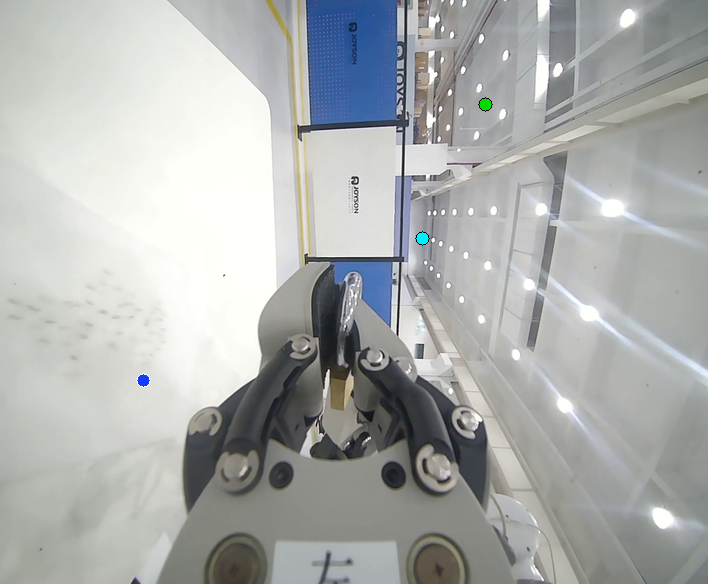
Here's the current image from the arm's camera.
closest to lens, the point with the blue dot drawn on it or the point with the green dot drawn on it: point with the blue dot drawn on it
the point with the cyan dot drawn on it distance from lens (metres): 12.03
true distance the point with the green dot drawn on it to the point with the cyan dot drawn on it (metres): 5.49
